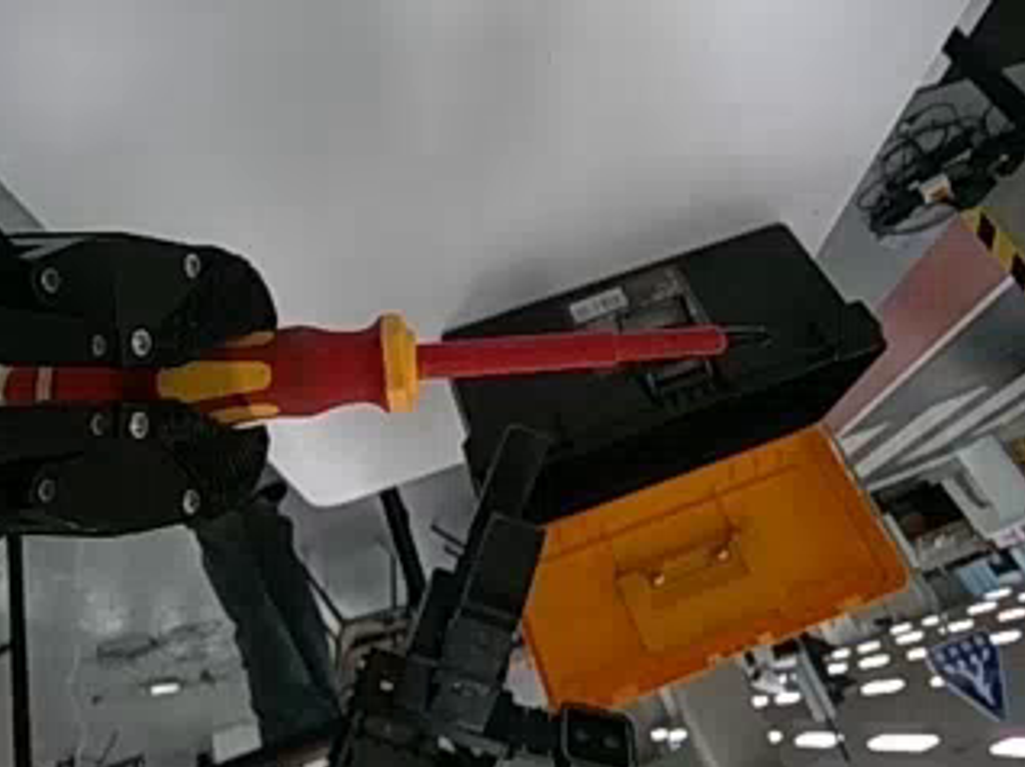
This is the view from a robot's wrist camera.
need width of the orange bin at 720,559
17.4 centimetres

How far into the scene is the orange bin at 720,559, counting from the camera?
69.1 centimetres

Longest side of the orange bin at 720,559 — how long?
36.6 centimetres

